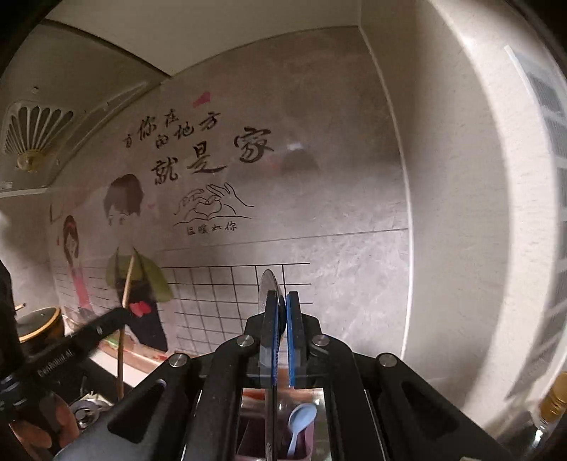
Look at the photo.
the light blue plastic spoon at (299, 421) z-depth (metres) = 0.220
nearer of the spot at (142, 249) and the spot at (460, 267) = spot at (460, 267)
distance camera to the spot at (145, 152) (metres) = 0.337
lens-to-spot at (246, 364) distance (metres) = 0.070
